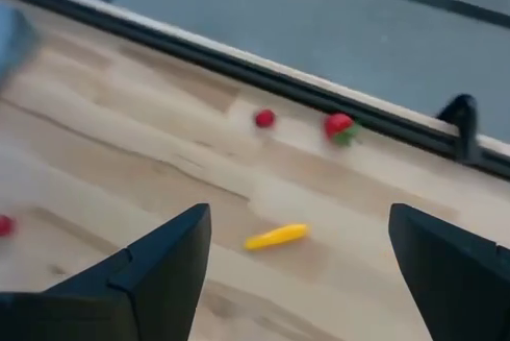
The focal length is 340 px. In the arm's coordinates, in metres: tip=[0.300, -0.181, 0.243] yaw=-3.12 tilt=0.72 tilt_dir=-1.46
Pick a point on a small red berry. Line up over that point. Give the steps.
Small red berry: pixel (0, 228)
Going straight down, the gripper lands at: (305, 268)
Error right in the picture ≈ -0.318 m
Error up in the picture ≈ 0.036 m
Picture right, in the arm's axes = (cos(yaw), sin(yaw)) = (cos(-3.12), sin(-3.12)) = (-1.000, -0.022)
Picture up, in the arm's axes = (-sin(yaw), cos(yaw)) = (0.022, -1.000)
Move = error right × picture right + error up × picture up = -0.318 × (-1.000, -0.022) + 0.036 × (0.022, -1.000) = (0.319, -0.029) m
Goal = tip + move = (0.300, -0.181) + (0.319, -0.029) = (0.619, -0.210) m
Length of the move = √(0.319² + (-0.029)²) = 0.320 m
Lined up already (within 0.02 m)? 0.320 ≥ 0.02, so no
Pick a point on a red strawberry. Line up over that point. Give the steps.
Red strawberry: pixel (339, 124)
Going straight down, the gripper lands at: (305, 268)
Error right in the picture ≈ 0.040 m
Error up in the picture ≈ 0.146 m
Picture right, in the arm's axes = (cos(yaw), sin(yaw)) = (cos(-3.12), sin(-3.12)) = (-1.000, -0.022)
Picture up, in the arm's axes = (-sin(yaw), cos(yaw)) = (0.022, -1.000)
Move = error right × picture right + error up × picture up = 0.040 × (-1.000, -0.022) + 0.146 × (0.022, -1.000) = (-0.037, -0.147) m
Goal = tip + move = (0.300, -0.181) + (-0.037, -0.147) = (0.263, -0.328) m
Length of the move = √((-0.037)² + (-0.147)²) = 0.152 m
Lined up already (within 0.02 m)? 0.152 ≥ 0.02, so no
